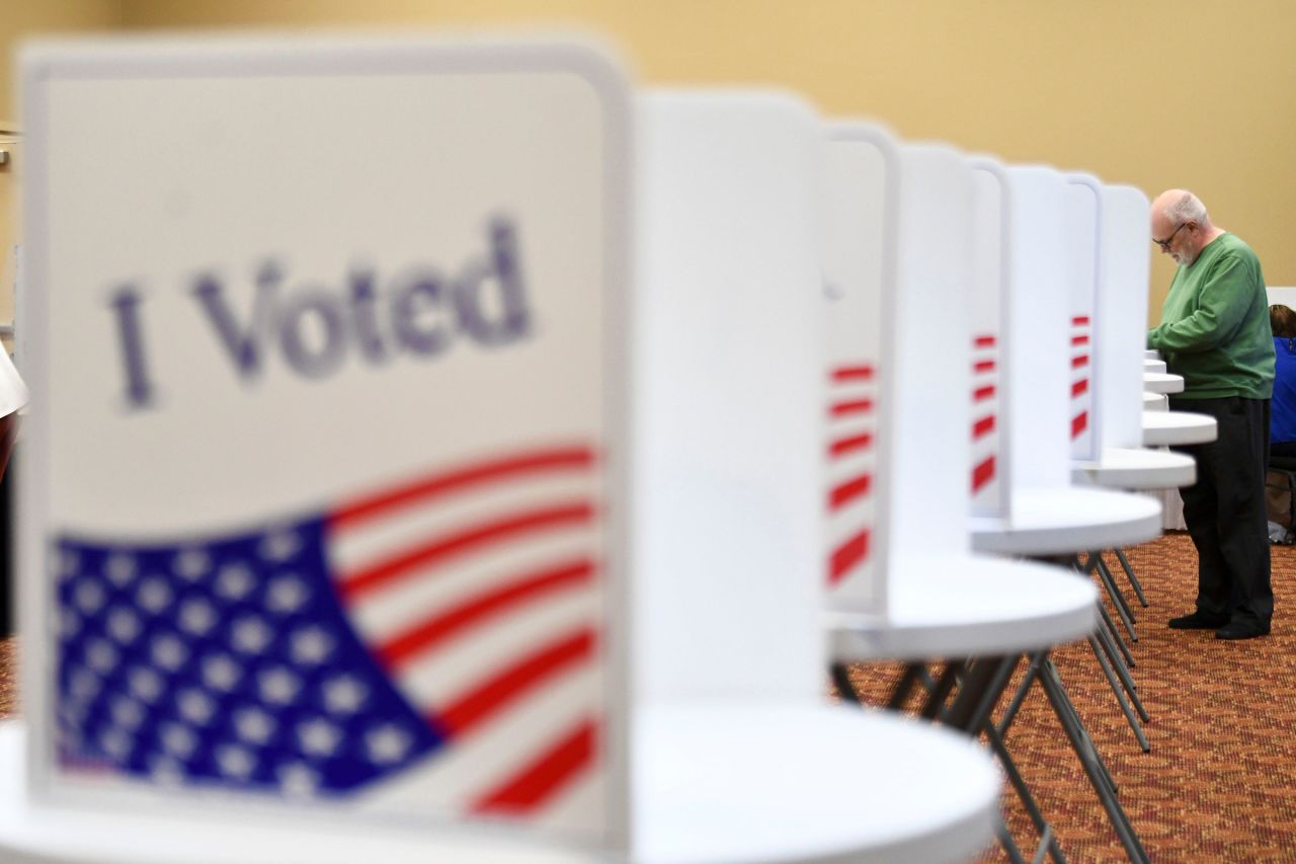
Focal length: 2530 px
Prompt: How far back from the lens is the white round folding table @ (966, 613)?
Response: Around 3.37 m.

